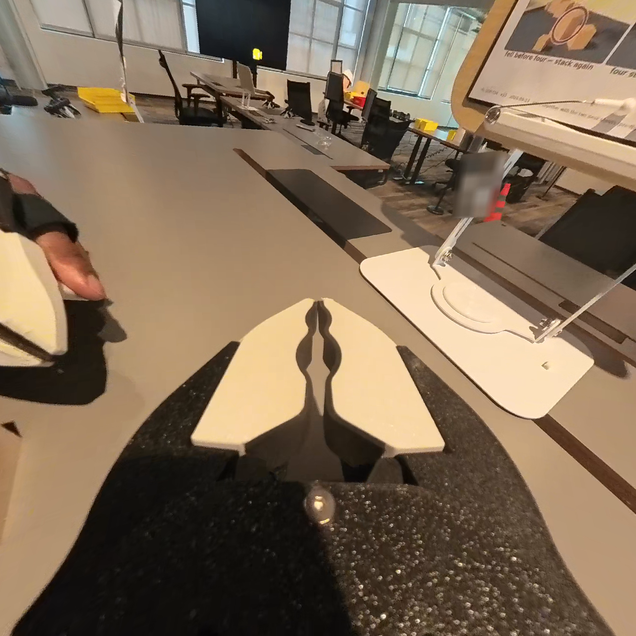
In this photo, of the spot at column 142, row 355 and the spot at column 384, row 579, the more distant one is the spot at column 142, row 355.
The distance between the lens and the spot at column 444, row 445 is 6.3 cm.
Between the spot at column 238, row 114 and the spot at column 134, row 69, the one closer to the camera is the spot at column 238, row 114.
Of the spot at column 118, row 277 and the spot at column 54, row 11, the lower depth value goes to the spot at column 118, row 277.
